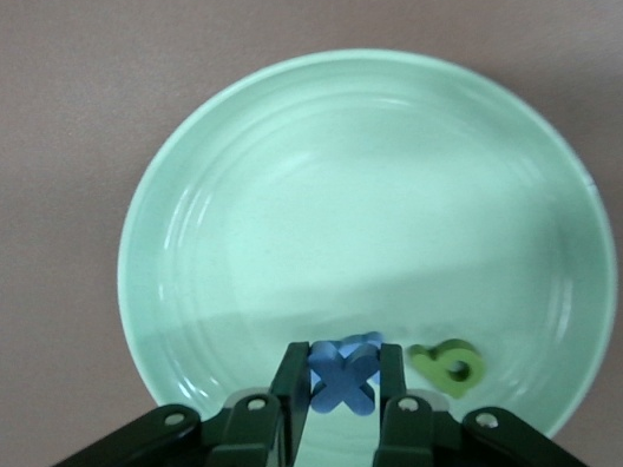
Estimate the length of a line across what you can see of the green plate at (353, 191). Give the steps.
Physical span ≈ 18.8 cm
Opposite edges: (125, 225), (612, 250)
Span in pixels = √((612 − 125)² + (250 − 225)²) = 488 px
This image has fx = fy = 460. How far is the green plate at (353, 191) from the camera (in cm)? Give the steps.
Depth = focal length × physical span / span in pixels = 460 × 18.8 / 488 = 17.7 cm
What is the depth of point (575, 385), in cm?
19.2
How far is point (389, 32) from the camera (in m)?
0.18
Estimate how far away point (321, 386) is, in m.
0.15
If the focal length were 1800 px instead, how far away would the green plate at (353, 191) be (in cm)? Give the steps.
Depth = focal length × physical span / span in pixels = 1800 × 18.8 / 488 = 69.3 cm
